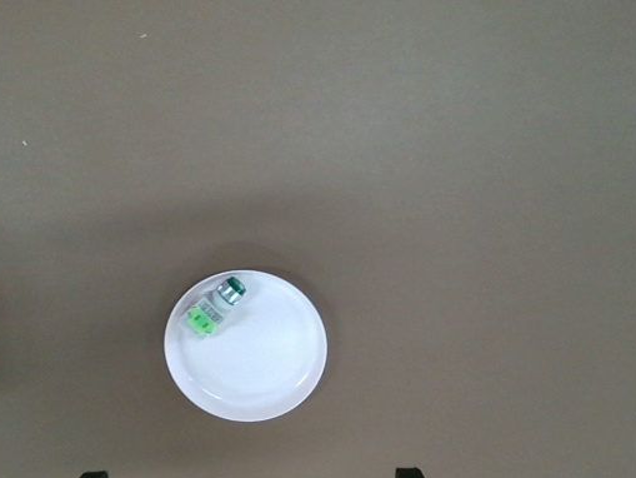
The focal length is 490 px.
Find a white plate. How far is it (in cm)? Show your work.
Position in the image: (250, 372)
Edge pixels: (165, 345), (326, 345)
Size in pixels = 326 − 165 = 161 px
Physical size ≈ 18.5 cm
Depth = focal length × physical size / size in pixels = 490 × 18.5 / 161 = 56.3 cm
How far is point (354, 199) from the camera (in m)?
0.518
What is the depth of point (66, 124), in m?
0.499
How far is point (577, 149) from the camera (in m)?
0.501
